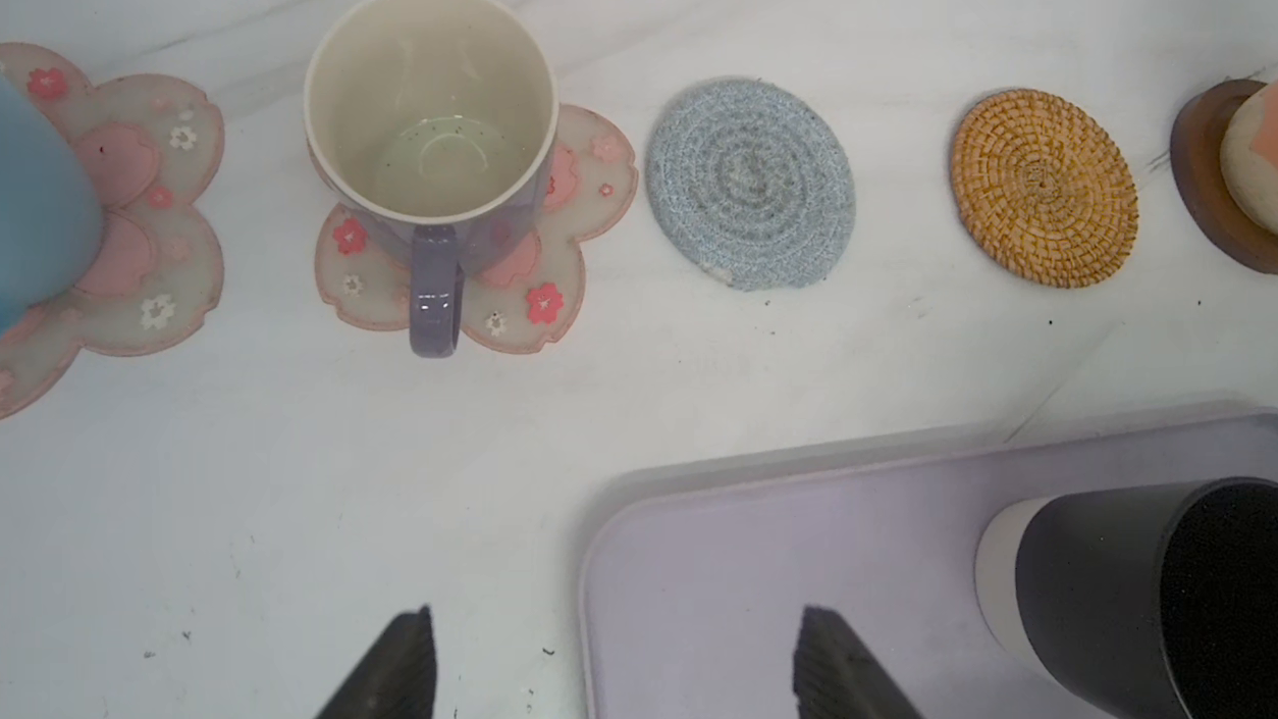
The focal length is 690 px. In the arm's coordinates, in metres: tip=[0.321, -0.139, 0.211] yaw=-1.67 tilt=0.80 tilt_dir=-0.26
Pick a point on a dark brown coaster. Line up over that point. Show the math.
Dark brown coaster: at (1257, 248)
Spot straight below the gripper: (541, 556)
Offset right in the image ≈ 0.382 m
Offset up in the image ≈ 0.141 m
Image right, in the arm's axes = (cos(yaw), sin(yaw)) = (cos(-1.67), sin(-1.67)) = (-0.099, -0.995)
Image up, in the arm's axes = (-sin(yaw), cos(yaw)) = (0.995, -0.099)
Move = offset right × image right + offset up × image up = 0.382 × (-0.099, -0.995) + 0.141 × (0.995, -0.099) = (0.102, -0.394) m
New position = tip + move = (0.321, -0.139) + (0.102, -0.394) = (0.423, -0.533) m
Distance to move = √(0.102² + (-0.394)²) = 0.407 m
Lined up already (within 0.02 m)? 0.407 ≥ 0.02, so no
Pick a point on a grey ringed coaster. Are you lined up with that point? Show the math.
Grey ringed coaster: at (747, 171)
Spot straight below the gripper: (541, 556)
Offset right in the image ≈ 0.097 m
Offset up in the image ≈ 0.166 m
Image right, in the arm's axes = (cos(yaw), sin(yaw)) = (cos(-1.67), sin(-1.67)) = (-0.099, -0.995)
Image up, in the arm's axes = (-sin(yaw), cos(yaw)) = (0.995, -0.099)
Move = offset right × image right + offset up × image up = 0.097 × (-0.099, -0.995) + 0.166 × (0.995, -0.099) = (0.156, -0.113) m
New position = tip + move = (0.321, -0.139) + (0.156, -0.113) = (0.477, -0.252) m
Distance to move = √(0.156² + (-0.113)²) = 0.193 m
Lined up (within 0.02 m)? 0.193 ≥ 0.02, so no
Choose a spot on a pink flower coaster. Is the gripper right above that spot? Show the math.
Pink flower coaster: at (523, 299)
Spot straight below the gripper: (541, 556)
Offset right in the image ≈ -0.011 m
Offset up in the image ≈ 0.102 m
Image right, in the arm's axes = (cos(yaw), sin(yaw)) = (cos(-1.67), sin(-1.67)) = (-0.099, -0.995)
Image up, in the arm's axes = (-sin(yaw), cos(yaw)) = (0.995, -0.099)
Move = offset right × image right + offset up × image up = -0.011 × (-0.099, -0.995) + 0.102 × (0.995, -0.099) = (0.103, 0.001) m
New position = tip + move = (0.321, -0.139) + (0.103, 0.001) = (0.424, -0.138) m
Distance to move = √(0.103² + 0.001²) = 0.103 m
Lined up (within 0.02 m)? 0.103 ≥ 0.02, so no
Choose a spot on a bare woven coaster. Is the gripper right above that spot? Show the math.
Bare woven coaster: at (1047, 197)
Spot straight below the gripper: (541, 556)
Offset right in the image ≈ 0.265 m
Offset up in the image ≈ 0.164 m
Image right, in the arm's axes = (cos(yaw), sin(yaw)) = (cos(-1.67), sin(-1.67)) = (-0.099, -0.995)
Image up, in the arm's axes = (-sin(yaw), cos(yaw)) = (0.995, -0.099)
Move = offset right × image right + offset up × image up = 0.265 × (-0.099, -0.995) + 0.164 × (0.995, -0.099) = (0.137, -0.280) m
New position = tip + move = (0.321, -0.139) + (0.137, -0.280) = (0.458, -0.419) m
Distance to move = √(0.137² + (-0.280)²) = 0.312 m
Lined up (within 0.02 m)? 0.312 ≥ 0.02, so no
